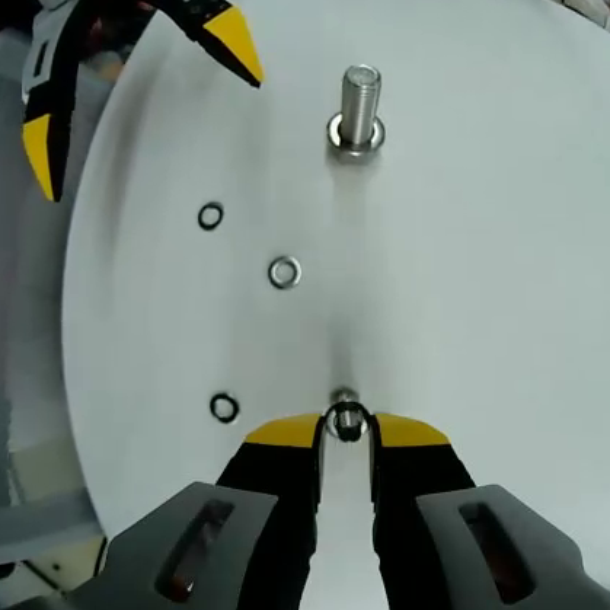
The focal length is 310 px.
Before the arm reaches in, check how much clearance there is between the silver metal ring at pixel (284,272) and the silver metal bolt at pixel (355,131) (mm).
66 mm.
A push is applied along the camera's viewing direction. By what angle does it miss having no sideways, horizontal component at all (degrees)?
7°.
